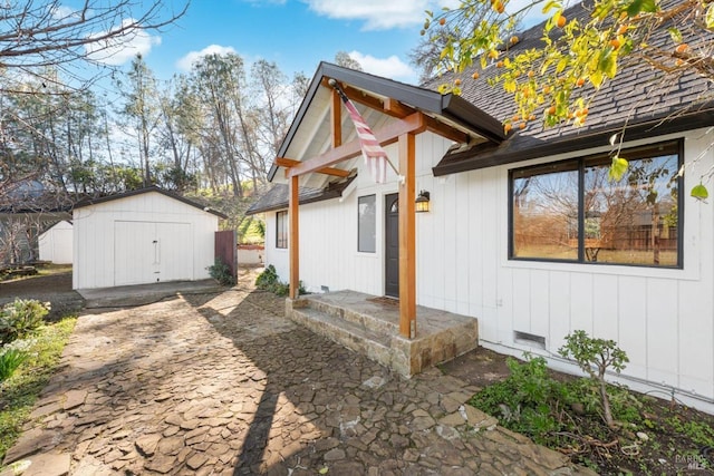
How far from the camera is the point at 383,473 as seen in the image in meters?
2.18

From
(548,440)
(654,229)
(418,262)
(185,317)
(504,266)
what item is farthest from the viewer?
(185,317)

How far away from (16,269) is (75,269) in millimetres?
6513

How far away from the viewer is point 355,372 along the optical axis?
146 inches

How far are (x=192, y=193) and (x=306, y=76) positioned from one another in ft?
36.7

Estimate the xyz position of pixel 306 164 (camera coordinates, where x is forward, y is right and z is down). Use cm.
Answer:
(562, -99, -143)

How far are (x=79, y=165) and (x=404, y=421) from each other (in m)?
21.4

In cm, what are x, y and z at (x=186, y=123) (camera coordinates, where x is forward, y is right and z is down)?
(1959, -1152, -778)

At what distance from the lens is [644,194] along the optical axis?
10.3ft

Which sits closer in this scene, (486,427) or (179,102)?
(486,427)

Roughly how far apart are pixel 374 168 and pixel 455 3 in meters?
1.68

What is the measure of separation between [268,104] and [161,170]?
27.6ft

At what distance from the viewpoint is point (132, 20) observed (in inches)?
98.4

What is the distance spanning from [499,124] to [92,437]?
5.48 metres

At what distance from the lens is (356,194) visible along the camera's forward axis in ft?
22.0

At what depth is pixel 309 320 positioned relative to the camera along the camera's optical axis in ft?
17.6

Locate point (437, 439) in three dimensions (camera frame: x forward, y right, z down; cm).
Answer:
(251, 70, 175)

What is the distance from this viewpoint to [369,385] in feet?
11.2

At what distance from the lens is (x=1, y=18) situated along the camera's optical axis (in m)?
2.18

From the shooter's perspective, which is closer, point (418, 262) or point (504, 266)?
point (504, 266)

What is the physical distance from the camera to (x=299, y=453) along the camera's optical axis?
7.82 feet

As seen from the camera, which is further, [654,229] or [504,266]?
[504,266]

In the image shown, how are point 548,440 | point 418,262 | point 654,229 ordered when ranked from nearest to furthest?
1. point 548,440
2. point 654,229
3. point 418,262
